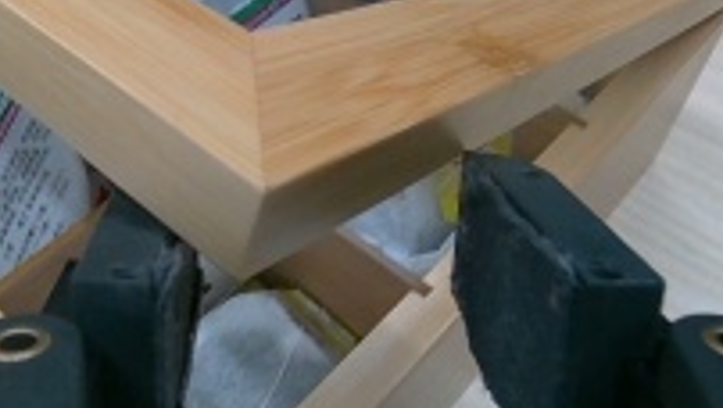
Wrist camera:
Which of point x=646, y=134 and point x=688, y=238 is at the front, depth-wise? Reply in plain English.
Point x=646, y=134.

Quick check: how far is point x=144, y=119 from point x=646, y=134? Reply in plain English.
I'd say 19.8cm.

How far away from the viewer does point x=184, y=334 sit? Reply in plain English.
The depth is 8.1cm.

How far from the camera would you say point x=538, y=8 is? Reply in plain English.
16.1cm or so.

farther from camera: point x=227, y=109 or point x=402, y=263? Reply in plain English.
I'd go with point x=402, y=263.

How far away from the viewer does point x=144, y=119 sit? Reply in plain English.
Maybe 7.9cm.

